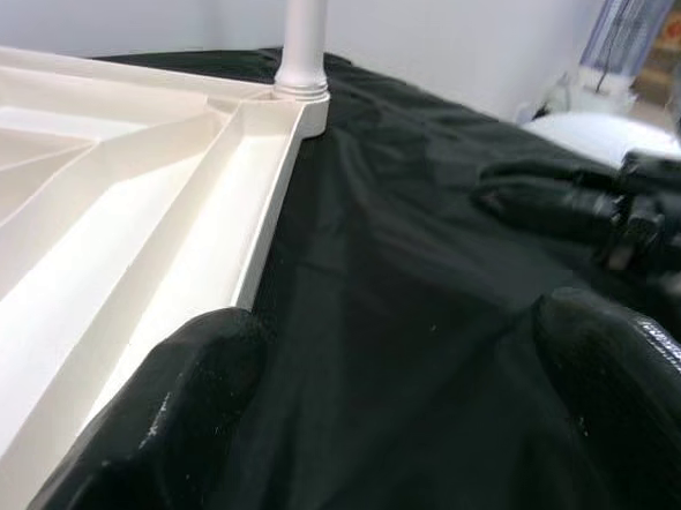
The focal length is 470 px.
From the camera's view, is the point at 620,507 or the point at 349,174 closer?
the point at 620,507

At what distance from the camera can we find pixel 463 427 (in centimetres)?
19.1

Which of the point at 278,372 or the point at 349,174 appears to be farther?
the point at 349,174

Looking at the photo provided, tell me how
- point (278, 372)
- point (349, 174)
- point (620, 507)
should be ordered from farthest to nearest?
1. point (349, 174)
2. point (278, 372)
3. point (620, 507)

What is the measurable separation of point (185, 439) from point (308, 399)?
0.131 m

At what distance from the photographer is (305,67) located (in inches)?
15.62

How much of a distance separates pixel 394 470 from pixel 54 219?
7.67 inches

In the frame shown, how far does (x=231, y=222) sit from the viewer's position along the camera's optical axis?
0.861 ft

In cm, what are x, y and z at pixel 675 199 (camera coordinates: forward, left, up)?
(23.9, -17.6, 2.9)

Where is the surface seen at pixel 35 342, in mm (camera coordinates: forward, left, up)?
(187, 119, -34)

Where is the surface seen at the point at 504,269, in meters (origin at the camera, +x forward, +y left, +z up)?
(0.272, -0.096, -0.009)

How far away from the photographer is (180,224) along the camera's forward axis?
0.780ft

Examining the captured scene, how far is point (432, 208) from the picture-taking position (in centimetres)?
32.7

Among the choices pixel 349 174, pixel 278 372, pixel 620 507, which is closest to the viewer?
pixel 620 507

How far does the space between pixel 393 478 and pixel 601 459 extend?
0.359 feet

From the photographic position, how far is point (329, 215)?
12.10 inches

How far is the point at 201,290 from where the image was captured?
0.713ft

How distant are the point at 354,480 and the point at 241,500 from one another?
40 mm

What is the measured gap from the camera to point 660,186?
0.243m

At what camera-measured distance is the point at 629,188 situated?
0.250 metres

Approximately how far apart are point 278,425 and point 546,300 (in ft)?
0.403

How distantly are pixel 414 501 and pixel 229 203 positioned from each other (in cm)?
18.6
